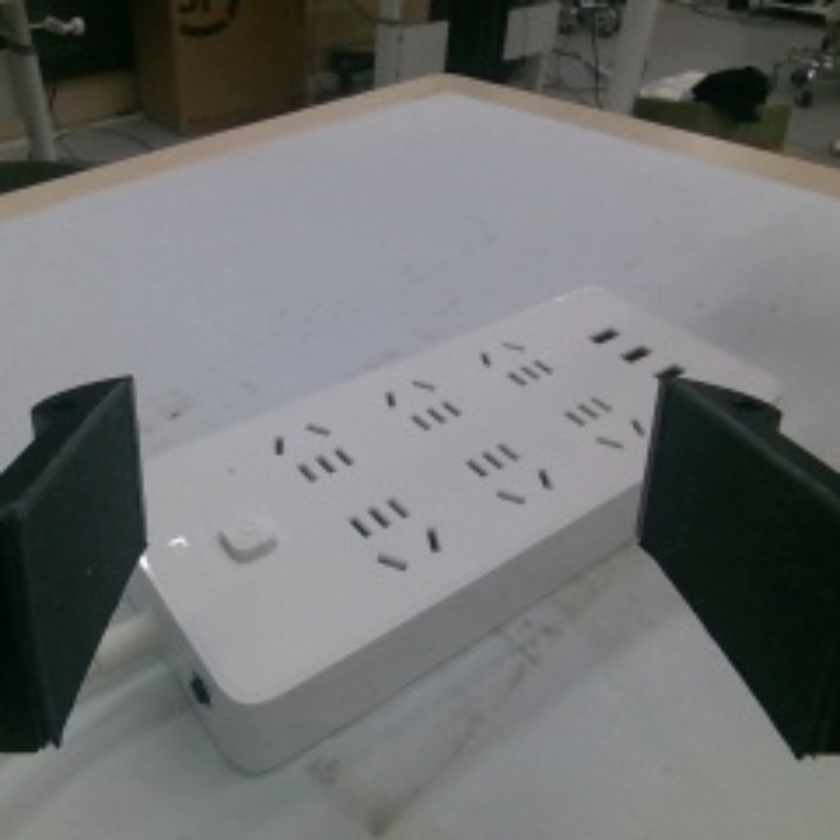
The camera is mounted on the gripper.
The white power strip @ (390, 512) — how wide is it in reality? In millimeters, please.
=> 88mm
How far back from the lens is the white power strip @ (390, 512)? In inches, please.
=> 8.1in
